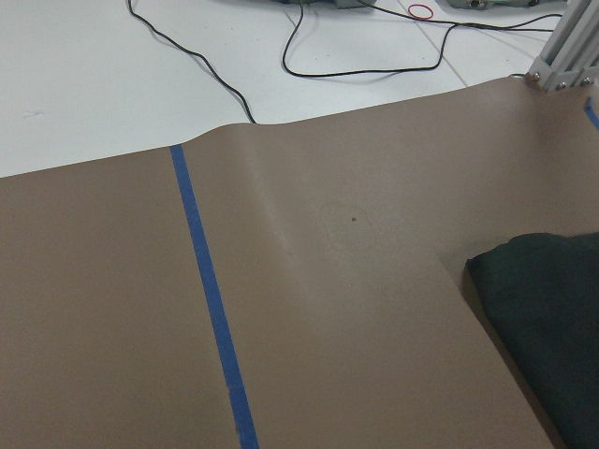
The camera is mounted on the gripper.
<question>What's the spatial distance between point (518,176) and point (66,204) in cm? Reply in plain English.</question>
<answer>Somewhere around 37.7 cm.</answer>
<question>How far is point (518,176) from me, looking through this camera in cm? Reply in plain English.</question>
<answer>Looks like 38.3 cm.</answer>
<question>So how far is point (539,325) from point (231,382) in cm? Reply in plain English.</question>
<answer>roughly 21.1 cm</answer>
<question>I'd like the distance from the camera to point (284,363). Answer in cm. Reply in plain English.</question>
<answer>Maybe 28.2 cm.</answer>
